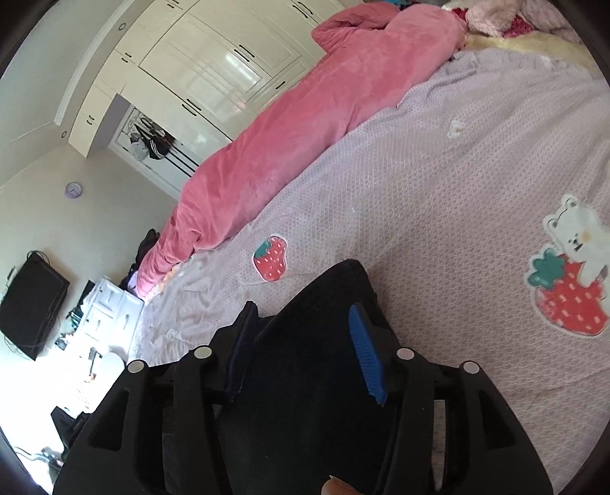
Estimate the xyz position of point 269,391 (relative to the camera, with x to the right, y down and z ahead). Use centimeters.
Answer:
(-2.8, 11.6, 16.7)

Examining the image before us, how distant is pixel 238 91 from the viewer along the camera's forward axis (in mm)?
1962

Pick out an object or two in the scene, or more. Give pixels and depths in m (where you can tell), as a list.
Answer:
- bedspread (439,190): 0.174 m
- black TV (31,305)

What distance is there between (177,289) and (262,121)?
1.452 feet

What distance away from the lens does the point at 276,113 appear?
341mm

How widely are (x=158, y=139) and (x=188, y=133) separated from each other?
841 millimetres

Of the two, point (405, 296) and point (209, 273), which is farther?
point (209, 273)

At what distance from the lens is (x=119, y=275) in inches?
69.35

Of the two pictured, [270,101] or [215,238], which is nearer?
[215,238]

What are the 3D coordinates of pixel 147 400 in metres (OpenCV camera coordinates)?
(-0.050, 0.048, 0.051)

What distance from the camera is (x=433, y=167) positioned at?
7.51 inches

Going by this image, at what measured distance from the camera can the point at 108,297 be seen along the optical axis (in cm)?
128.1

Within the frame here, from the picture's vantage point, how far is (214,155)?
46.0cm

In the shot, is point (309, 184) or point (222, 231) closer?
point (309, 184)

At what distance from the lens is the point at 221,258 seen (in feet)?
1.39

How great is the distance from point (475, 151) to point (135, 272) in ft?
7.13

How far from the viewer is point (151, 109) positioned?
1.83 meters

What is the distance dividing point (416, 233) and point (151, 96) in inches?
113.38
